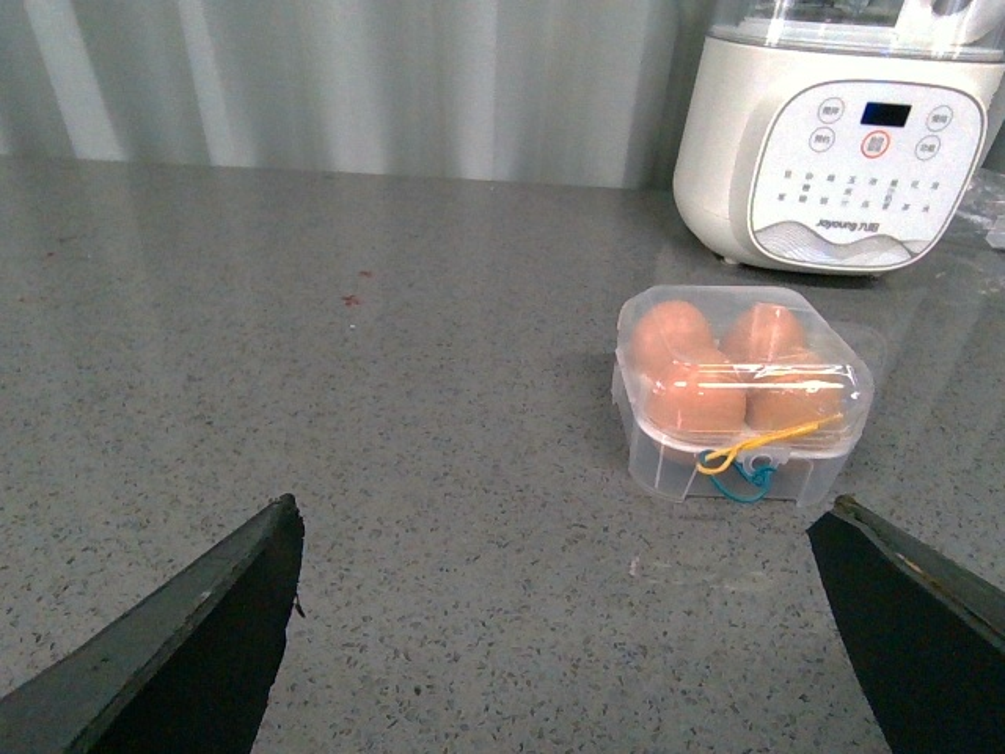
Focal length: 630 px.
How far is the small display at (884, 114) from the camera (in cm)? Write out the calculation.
Real size ≈ 2.9 cm
Endpoints: (864, 113), (907, 116)
Apparent size = √((907 − 864)² + (116 − 113)²) = 43 px
Distance from the camera = focal length × real size / apparent size = 630 × 2.9 / 43 = 42.5 cm
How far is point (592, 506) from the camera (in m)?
0.27
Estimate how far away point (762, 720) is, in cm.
19.4
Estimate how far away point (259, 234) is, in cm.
54.4
